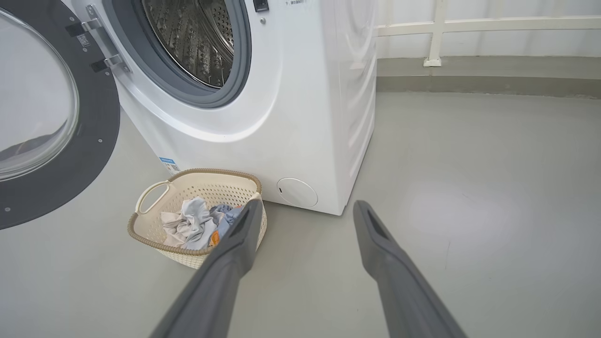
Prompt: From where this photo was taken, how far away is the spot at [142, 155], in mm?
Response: ~1014 millimetres

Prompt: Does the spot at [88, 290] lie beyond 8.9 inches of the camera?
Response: yes

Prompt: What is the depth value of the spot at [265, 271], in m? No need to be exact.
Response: ~0.50 metres

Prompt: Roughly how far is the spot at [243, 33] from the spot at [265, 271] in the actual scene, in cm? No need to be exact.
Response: ~46 centimetres

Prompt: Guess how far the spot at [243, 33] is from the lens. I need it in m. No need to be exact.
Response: ~0.36 metres

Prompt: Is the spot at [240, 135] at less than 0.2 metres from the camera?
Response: no

